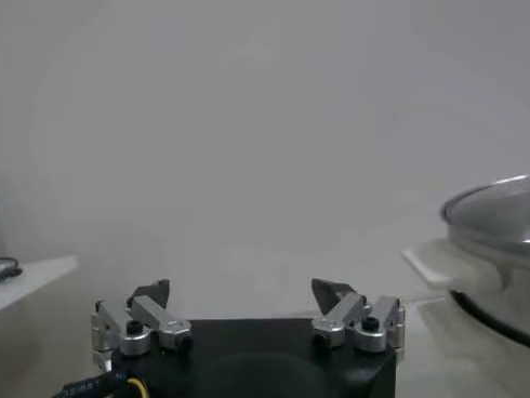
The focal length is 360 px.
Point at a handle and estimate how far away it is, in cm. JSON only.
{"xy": [451, 269], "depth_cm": 26.6}
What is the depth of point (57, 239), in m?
0.72
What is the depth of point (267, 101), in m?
0.61
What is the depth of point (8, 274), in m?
0.55
